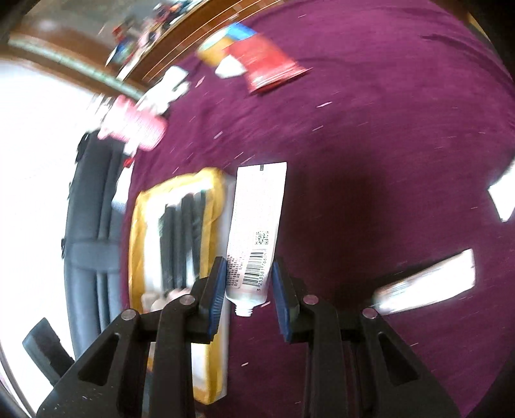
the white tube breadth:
29 millimeters
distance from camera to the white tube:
119 millimeters
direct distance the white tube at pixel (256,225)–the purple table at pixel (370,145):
145 millimeters
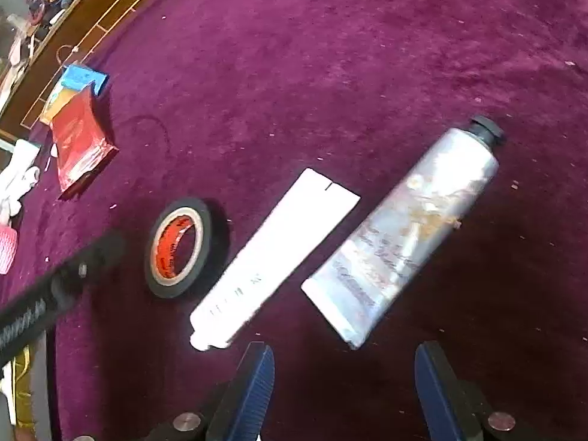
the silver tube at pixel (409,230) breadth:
28 millimeters
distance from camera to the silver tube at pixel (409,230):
137 millimeters
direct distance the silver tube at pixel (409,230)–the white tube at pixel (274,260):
65 millimeters
